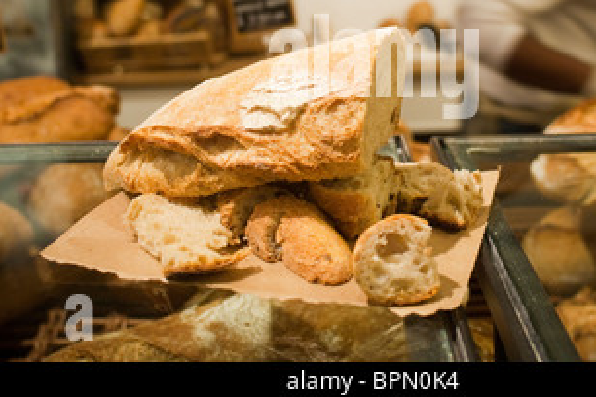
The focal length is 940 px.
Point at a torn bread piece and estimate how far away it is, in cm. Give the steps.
Location: (184, 234)
Edge pixels: (127, 209), (242, 257)
Apparent size = √((242 − 127)² + (257 − 209)²) = 125 px
Real size ≈ 8.7 cm
Distance from the camera = focal length × real size / apparent size = 940 × 8.7 / 125 = 65.4 cm
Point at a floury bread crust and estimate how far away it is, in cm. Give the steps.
Location: (271, 121)
Edge pixels: (104, 176), (404, 78)
Apparent size = √((404 − 104)² + (176 − 78)²) = 316 px
Real size ≈ 22.2 cm
Distance from the camera = focal length × real size / apparent size = 940 × 22.2 / 316 = 66.0 cm
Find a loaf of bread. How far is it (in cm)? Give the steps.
Location: (252, 335)
Edge pixels: (45, 359), (404, 327)
Apparent size = √((404 − 45)² + (359 − 327)²) = 360 px
Real size ≈ 24.4 cm
Distance from the camera = focal length × real size / apparent size = 940 × 24.4 / 360 = 63.7 cm
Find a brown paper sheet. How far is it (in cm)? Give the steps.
Location: (256, 273)
Edge pixels: (41, 253), (470, 269)
Apparent size = √((470 − 41)² + (269 − 253)²) = 429 px
Real size ≈ 30.5 cm
Distance from the camera = focal length × real size / apparent size = 940 × 30.5 / 429 = 66.8 cm
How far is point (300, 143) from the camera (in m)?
0.64
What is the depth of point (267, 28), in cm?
122.6
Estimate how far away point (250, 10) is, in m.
1.23
